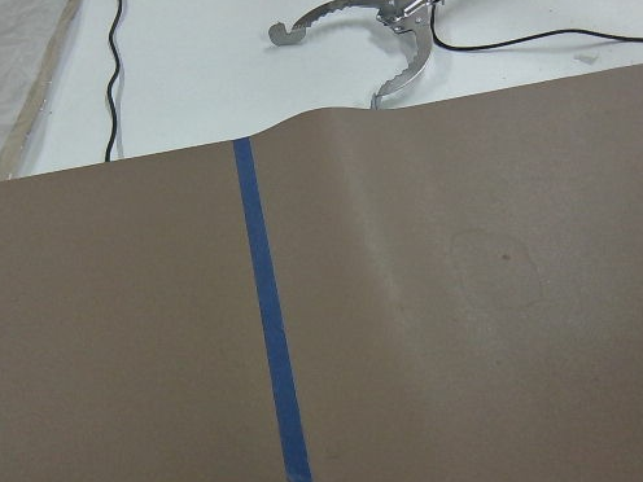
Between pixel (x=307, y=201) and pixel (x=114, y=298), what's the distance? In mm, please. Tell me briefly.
Approximately 112 mm.
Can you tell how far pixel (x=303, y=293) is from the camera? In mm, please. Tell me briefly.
Maybe 298 mm.
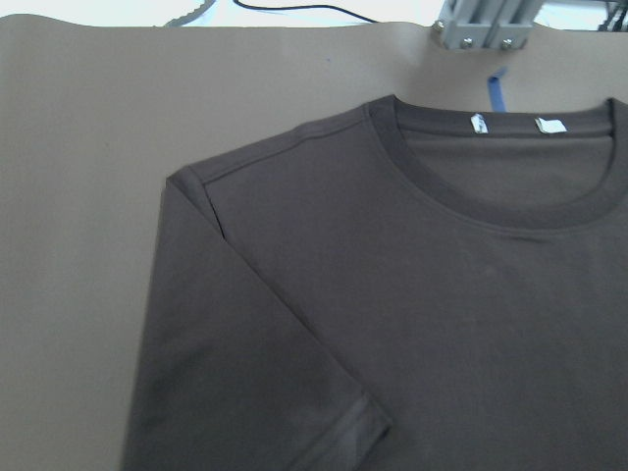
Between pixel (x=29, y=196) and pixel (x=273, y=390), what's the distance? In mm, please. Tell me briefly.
Approximately 192 mm.
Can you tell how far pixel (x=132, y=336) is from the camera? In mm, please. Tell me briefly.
Maybe 249 mm.
